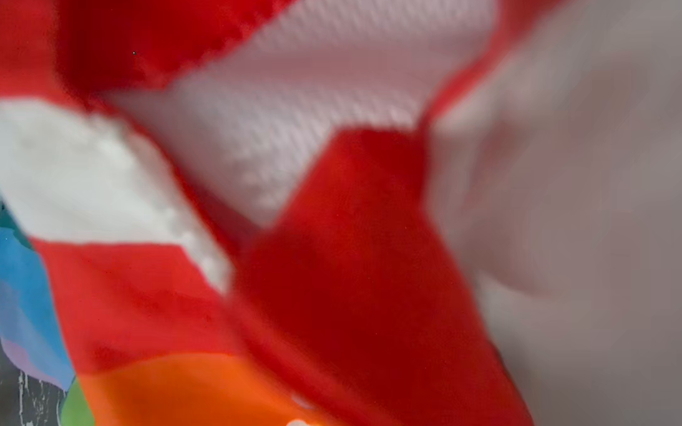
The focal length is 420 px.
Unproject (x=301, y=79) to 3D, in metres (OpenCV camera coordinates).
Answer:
(-0.005, -0.018, 0.065)

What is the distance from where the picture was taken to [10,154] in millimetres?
69

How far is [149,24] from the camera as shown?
0.212 feet

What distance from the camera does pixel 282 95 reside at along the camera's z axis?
66 mm

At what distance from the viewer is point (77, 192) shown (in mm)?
70

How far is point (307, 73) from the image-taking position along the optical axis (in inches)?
2.57

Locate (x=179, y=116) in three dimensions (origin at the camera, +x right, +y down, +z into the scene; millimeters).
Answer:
(-23, -13, 67)

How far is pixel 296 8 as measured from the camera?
6.4 cm

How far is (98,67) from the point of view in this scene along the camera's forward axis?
0.064 m

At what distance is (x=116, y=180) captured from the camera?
0.066 m

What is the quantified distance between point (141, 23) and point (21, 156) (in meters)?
0.025

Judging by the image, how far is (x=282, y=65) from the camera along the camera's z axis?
6.6cm

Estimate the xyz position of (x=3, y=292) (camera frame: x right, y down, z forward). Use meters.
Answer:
(-0.208, 0.048, 0.304)
